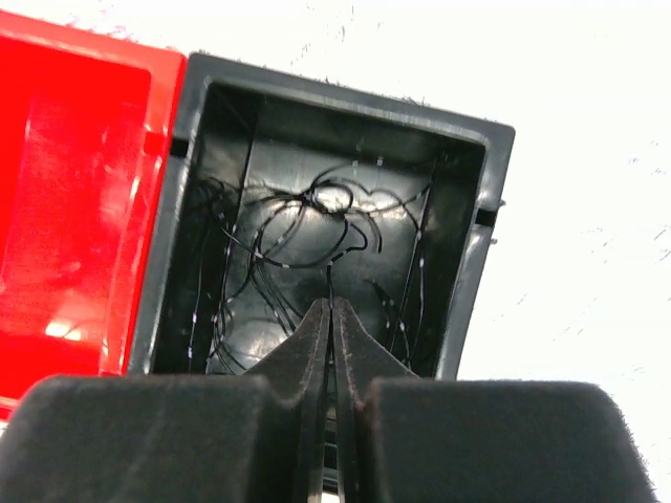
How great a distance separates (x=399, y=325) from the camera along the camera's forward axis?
0.727 ft

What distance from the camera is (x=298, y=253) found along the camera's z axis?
22.4 cm

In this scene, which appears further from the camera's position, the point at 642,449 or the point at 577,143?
the point at 577,143

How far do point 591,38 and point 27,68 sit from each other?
0.909 feet

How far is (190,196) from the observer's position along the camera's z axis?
151 millimetres

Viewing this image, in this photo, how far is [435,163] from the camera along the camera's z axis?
0.195m

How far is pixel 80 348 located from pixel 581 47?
0.321 m

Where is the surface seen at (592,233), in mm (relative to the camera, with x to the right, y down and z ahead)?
(143, -13, 226)

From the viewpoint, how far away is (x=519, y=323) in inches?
9.02

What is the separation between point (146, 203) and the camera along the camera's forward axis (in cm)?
14.7

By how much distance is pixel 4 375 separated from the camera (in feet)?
0.679

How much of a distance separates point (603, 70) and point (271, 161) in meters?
0.187

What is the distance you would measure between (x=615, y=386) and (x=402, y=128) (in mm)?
198

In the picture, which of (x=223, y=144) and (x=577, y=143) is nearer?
(x=223, y=144)

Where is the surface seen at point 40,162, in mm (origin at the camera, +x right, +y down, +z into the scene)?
(-160, -51, 221)

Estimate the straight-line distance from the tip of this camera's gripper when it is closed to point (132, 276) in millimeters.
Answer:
73

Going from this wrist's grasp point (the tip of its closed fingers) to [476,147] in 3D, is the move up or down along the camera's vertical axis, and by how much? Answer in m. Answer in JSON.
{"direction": "up", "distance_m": 0.059}

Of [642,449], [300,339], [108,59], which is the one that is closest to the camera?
[642,449]

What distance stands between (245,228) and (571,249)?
180 millimetres

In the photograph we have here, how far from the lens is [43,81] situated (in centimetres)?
19.0

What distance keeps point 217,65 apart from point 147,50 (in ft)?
0.085

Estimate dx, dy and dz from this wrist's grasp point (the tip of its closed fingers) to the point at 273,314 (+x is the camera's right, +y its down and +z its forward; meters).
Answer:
(-0.033, 0.013, 0.077)

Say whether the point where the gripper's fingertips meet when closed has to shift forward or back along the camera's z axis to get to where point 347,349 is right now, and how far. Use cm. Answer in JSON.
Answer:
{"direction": "back", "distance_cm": 5.6}

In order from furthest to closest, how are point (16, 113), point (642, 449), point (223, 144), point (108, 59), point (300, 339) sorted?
point (16, 113), point (223, 144), point (108, 59), point (300, 339), point (642, 449)

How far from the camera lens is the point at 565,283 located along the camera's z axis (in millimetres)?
228

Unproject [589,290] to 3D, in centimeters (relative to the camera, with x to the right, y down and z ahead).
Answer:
(14.2, 1.9, 22.8)
